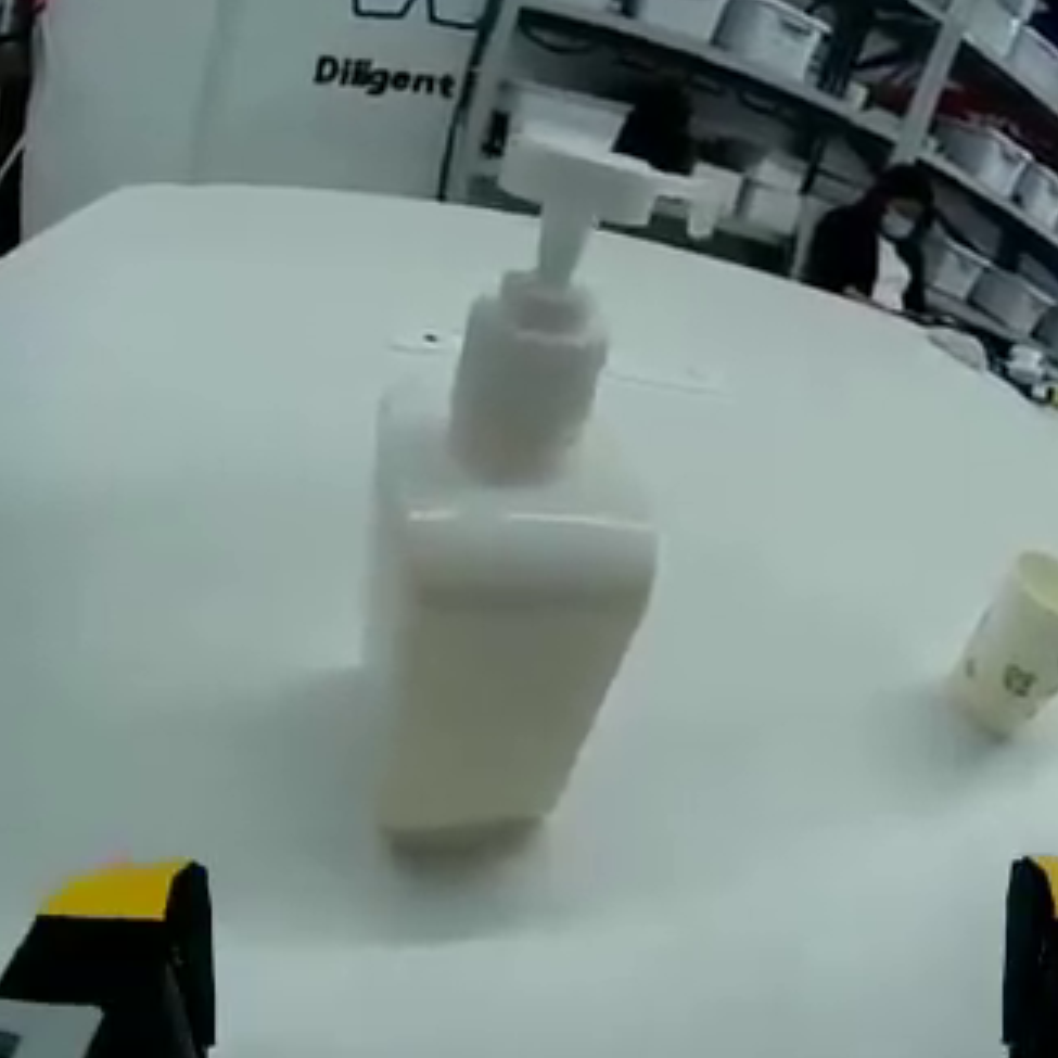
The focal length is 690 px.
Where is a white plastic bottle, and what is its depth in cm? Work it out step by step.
Pixel: (512, 535)
Edges: (378, 490), (645, 502)
Size in the image = sqrt((645 - 378)^2 + (502 - 490)^2) = 267 px
Physical size: about 6.0 cm
Distance from the camera = focal length * physical size / size in the image = 690 * 6.0 / 267 = 15.5 cm
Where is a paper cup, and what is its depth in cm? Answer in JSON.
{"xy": [1046, 620], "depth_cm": 27.9}
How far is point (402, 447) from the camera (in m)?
0.148
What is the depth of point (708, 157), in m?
2.544
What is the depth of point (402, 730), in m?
0.160
